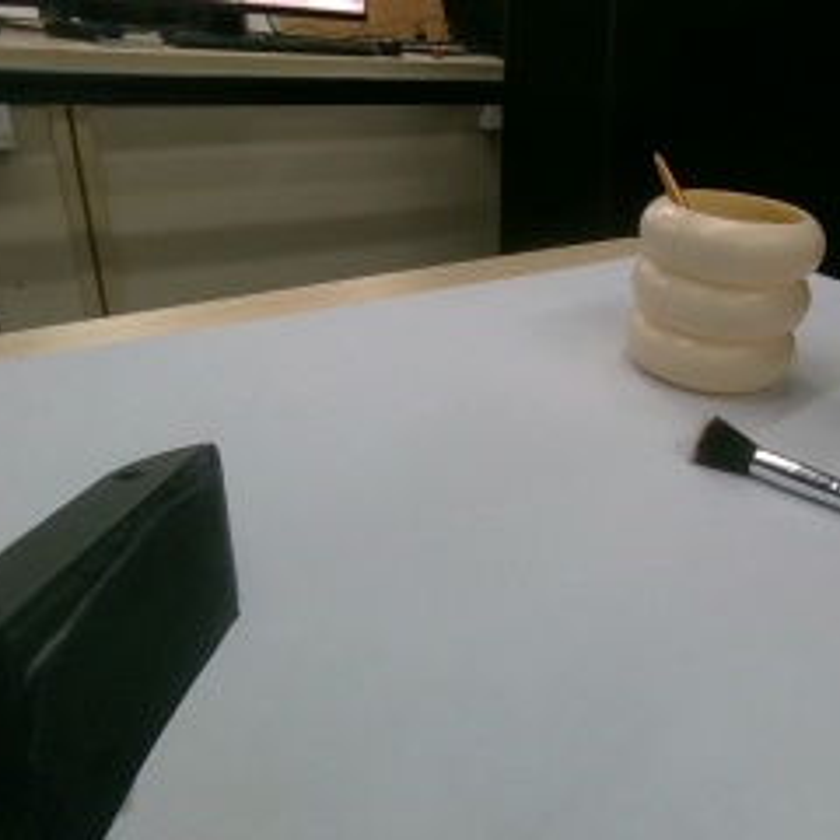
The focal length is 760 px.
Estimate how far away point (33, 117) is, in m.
1.269
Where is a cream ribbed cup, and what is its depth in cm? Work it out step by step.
Pixel: (736, 246)
Edges: (633, 280), (807, 303)
Apparent size = √((807 - 633)² + (303 - 280)²) = 176 px
Physical size ≈ 9.6 cm
Depth = focal length · physical size / apparent size = 760 · 9.6 / 176 = 41.5 cm
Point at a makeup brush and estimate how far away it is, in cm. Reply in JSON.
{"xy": [726, 449], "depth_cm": 35.9}
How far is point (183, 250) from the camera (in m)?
1.529
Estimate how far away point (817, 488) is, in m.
0.342
